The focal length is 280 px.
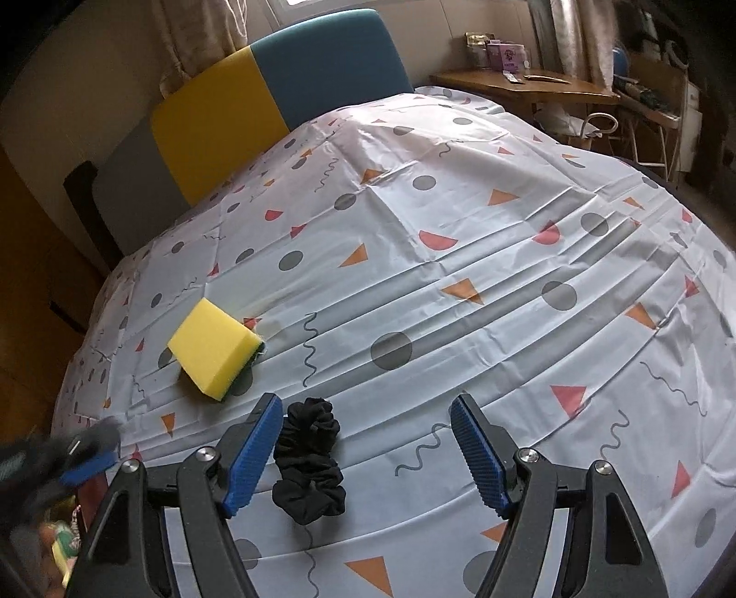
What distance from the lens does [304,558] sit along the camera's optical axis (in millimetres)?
134

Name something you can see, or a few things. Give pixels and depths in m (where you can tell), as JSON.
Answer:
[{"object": "striped headboard", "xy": [257, 101], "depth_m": 0.549}, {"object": "wooden side table", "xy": [529, 87]}, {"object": "white sheet", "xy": [483, 258], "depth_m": 0.224}, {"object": "black scrunchie", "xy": [308, 460], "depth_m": 0.158}]

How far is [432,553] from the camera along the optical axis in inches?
4.71

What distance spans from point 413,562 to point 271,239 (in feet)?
1.206

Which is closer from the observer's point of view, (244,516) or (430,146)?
(244,516)

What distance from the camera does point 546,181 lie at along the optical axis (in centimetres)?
23.4

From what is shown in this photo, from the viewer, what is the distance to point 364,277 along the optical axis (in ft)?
0.827

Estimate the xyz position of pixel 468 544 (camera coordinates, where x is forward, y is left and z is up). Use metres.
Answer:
(0.117, -0.059, -0.128)

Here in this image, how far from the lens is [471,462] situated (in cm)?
8.8

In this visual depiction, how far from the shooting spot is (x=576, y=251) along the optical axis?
0.196m

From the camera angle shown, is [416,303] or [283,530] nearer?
[283,530]

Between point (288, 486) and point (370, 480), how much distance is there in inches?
2.03

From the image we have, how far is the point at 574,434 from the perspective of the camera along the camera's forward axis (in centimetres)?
13.0

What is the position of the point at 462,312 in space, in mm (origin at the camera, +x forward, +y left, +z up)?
(203, -72, 6)

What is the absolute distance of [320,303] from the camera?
25.1cm

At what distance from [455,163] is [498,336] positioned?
220 mm

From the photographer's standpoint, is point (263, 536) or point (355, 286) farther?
point (355, 286)

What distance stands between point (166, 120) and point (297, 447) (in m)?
0.929
